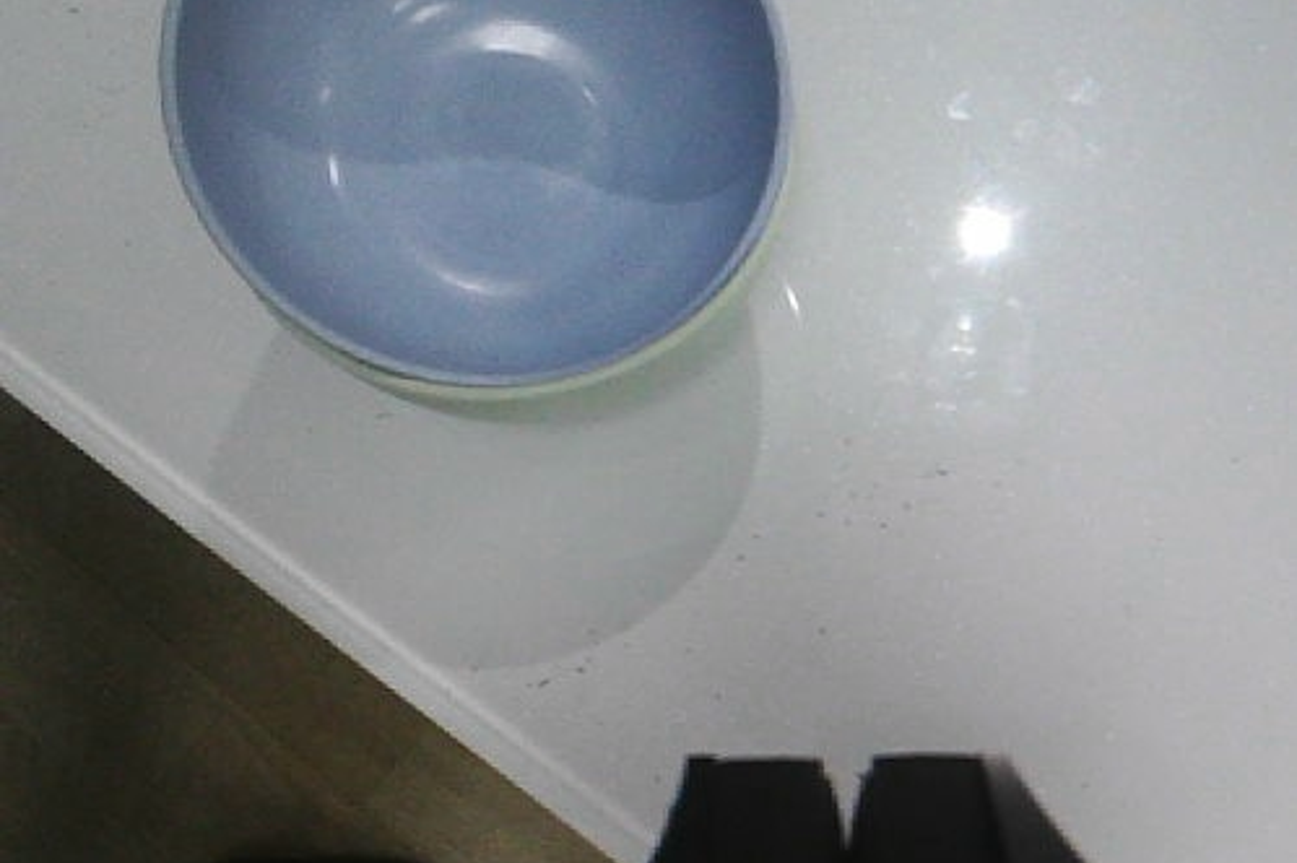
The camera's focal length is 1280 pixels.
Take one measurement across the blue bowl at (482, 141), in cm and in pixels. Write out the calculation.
Actual size ≈ 13.3 cm
Opposite edges: (175, 154), (783, 154)
Size in pixels = 783 - 175 = 608 px
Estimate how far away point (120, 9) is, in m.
0.380
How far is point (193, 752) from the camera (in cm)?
102.0
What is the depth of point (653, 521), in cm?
33.1
